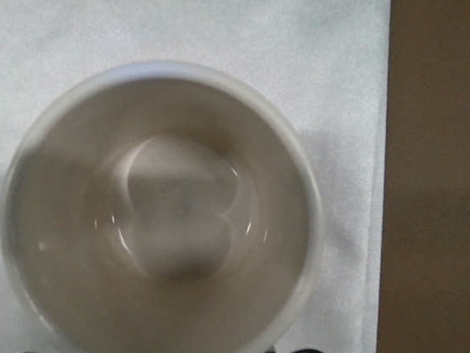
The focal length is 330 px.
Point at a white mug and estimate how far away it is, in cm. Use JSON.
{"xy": [163, 232], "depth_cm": 17.4}
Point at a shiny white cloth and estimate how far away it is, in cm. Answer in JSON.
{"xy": [2, 52], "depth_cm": 18.1}
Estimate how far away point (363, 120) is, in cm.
17.3
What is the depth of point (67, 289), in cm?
10.8
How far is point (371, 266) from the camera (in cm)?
17.5
